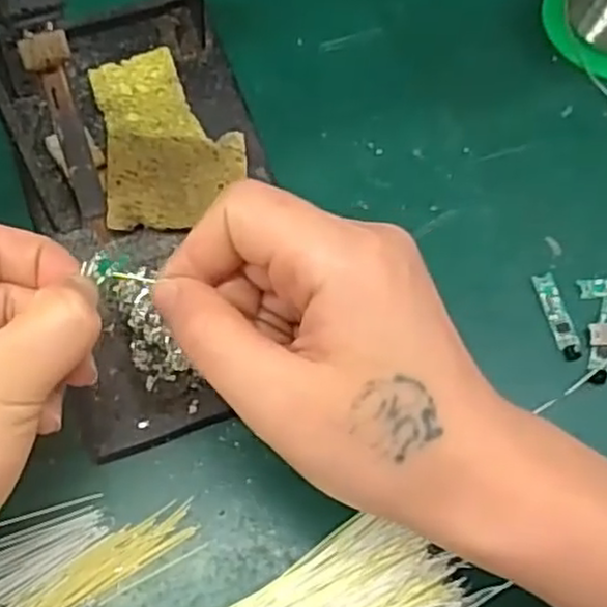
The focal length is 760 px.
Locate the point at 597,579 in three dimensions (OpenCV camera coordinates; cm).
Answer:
(7.6, 7.3, 20.6)

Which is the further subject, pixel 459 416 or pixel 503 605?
pixel 503 605

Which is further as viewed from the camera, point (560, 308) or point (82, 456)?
point (560, 308)

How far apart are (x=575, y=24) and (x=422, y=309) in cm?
22.2

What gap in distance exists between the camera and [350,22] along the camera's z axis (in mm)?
361

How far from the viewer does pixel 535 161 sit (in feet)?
1.110

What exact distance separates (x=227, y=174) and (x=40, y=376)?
0.131 meters

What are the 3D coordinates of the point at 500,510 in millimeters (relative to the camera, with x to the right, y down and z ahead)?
(51, 55, 207)

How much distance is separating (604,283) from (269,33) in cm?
18.1

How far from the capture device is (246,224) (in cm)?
20.9

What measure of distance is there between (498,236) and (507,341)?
0.149ft

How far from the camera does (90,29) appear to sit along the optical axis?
33.5 cm

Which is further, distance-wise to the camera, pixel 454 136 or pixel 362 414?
pixel 454 136

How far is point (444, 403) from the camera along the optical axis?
8.04 inches

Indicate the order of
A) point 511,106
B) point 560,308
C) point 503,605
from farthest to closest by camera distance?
point 511,106, point 560,308, point 503,605

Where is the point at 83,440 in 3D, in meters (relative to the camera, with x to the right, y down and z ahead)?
(-0.083, 0.052, 0.273)

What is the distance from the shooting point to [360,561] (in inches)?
10.32

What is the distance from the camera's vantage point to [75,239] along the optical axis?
0.292 metres

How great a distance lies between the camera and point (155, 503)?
269 millimetres

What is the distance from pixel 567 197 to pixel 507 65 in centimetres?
6.8

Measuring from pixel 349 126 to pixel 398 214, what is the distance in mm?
48

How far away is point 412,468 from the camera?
7.94 inches

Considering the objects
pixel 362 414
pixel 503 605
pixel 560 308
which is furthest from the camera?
pixel 560 308
